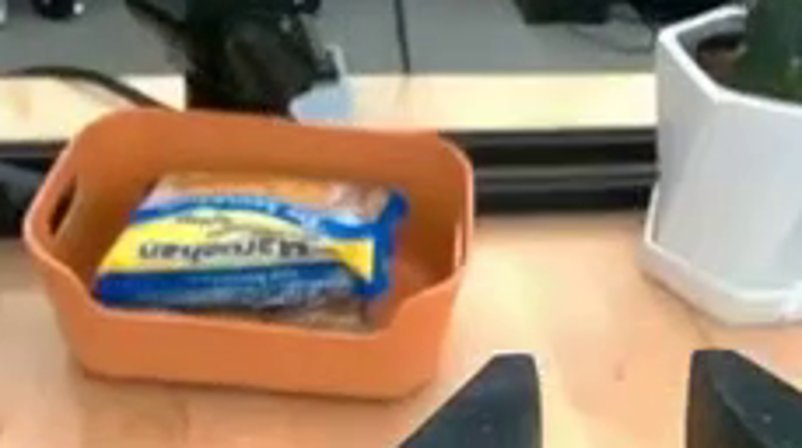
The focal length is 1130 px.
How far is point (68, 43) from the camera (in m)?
2.545
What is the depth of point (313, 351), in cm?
51.7
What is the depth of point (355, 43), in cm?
275.0
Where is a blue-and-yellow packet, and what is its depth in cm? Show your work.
Location: (253, 250)
Endpoints: (110, 248), (397, 248)
Span in pixels = 397 - 110 = 287 px
True span ≈ 13.2 cm
Depth = focal length * true span / span in pixels = 1130 * 13.2 / 287 = 52.0 cm
